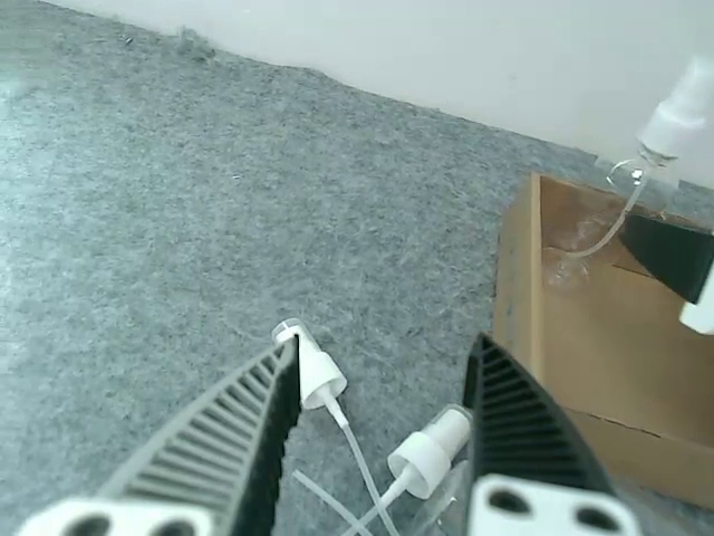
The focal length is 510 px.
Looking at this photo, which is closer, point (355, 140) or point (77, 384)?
point (77, 384)

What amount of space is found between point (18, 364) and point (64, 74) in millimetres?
268

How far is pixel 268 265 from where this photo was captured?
13.44 inches

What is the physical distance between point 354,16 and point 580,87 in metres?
0.22

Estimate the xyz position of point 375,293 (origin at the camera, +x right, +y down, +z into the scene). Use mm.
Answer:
(18, 19, 341)

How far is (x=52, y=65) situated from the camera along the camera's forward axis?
42.3 cm

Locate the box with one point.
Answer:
(519,268)

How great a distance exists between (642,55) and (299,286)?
1.147ft

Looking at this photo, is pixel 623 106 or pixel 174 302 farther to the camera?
pixel 623 106

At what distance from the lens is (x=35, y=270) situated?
0.992 feet

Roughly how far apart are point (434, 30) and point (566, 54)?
0.12 metres

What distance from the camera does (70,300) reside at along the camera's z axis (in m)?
0.30

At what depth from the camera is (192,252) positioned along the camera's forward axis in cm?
33.5

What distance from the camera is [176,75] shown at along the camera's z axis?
1.457 ft

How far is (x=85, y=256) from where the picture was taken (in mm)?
316

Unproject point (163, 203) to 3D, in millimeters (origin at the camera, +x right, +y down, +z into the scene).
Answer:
(-131, -43, 358)

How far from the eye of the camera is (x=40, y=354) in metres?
0.27
